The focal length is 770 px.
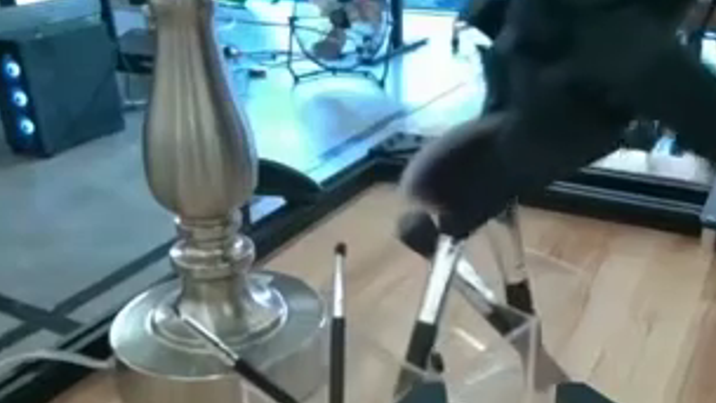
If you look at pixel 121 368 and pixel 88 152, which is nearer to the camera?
pixel 121 368

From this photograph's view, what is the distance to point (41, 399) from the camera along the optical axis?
1.440ft

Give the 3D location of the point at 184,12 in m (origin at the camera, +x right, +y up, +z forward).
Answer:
(-0.081, 0.089, 0.387)

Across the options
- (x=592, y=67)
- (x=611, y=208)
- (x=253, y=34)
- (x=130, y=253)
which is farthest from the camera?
(x=253, y=34)

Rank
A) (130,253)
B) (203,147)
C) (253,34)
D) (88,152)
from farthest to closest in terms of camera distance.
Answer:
(253,34) → (88,152) → (130,253) → (203,147)

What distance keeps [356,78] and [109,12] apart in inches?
51.38

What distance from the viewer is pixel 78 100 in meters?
3.563

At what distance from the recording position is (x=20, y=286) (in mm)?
2419

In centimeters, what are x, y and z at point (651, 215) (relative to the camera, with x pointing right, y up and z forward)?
(24.5, -1.1, 61.8)

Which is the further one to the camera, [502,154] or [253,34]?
[253,34]

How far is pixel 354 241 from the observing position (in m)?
0.618

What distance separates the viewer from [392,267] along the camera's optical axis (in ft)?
1.891

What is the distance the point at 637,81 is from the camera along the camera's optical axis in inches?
10.15

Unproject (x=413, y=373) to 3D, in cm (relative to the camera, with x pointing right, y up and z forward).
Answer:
(2.8, -8.6, 37.6)

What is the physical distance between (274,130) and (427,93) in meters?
0.923

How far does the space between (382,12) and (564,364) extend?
169.06 inches

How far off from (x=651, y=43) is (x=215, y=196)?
238 millimetres

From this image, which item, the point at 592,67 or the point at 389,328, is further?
the point at 389,328

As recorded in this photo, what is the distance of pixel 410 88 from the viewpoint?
164.44 inches

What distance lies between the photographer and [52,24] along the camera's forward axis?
137.84 inches

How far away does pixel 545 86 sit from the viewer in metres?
0.302

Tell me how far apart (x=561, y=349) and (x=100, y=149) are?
334.7 centimetres

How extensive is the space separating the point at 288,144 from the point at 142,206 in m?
0.764
